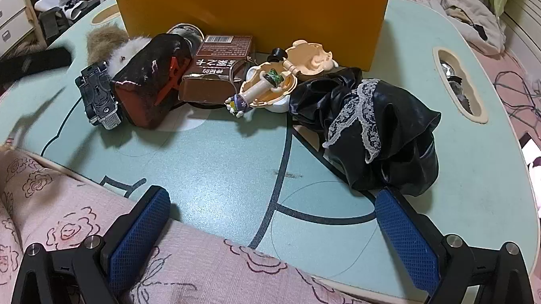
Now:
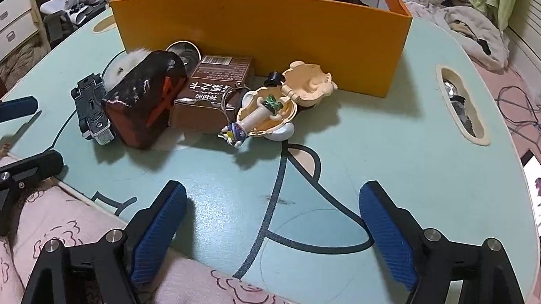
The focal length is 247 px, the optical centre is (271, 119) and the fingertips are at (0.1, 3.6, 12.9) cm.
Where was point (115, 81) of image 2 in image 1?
[119, 67]
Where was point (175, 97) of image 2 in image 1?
[183, 75]
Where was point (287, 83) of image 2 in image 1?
[289, 59]
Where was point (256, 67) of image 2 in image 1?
[257, 44]
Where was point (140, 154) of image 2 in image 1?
[148, 134]
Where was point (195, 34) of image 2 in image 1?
[197, 16]
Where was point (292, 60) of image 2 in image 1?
[294, 39]
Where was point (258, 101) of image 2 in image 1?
[261, 75]
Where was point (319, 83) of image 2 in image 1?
[321, 62]
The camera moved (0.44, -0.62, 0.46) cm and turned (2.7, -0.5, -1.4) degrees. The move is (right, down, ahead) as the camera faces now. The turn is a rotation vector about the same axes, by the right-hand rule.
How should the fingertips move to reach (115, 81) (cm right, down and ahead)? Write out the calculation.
Same point in image 1: (119, 67)
Lens distortion: too large to triangulate
Depth by eye ≈ 14.8 cm
Right of the camera ≈ -11.1 cm
Down from the camera ≈ -2.7 cm
Offset = (right, down, depth) - fingertips = (-11.1, -2.7, 14.8) - (0.1, 3.6, 12.9) = (-11.2, -6.3, 1.9) cm
Between the fingers? no
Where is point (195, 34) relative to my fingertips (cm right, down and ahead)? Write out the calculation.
Same point in image 1: (197, 16)
Lens distortion: too large to triangulate
Depth by eye ≈ 17.4 cm
Right of the camera ≈ -5.8 cm
Down from the camera ≈ -6.5 cm
Offset = (right, down, depth) - fingertips = (-5.8, -6.5, 17.4) - (0.1, 3.6, 12.9) = (-5.9, -10.1, 4.5) cm
Between the fingers? no
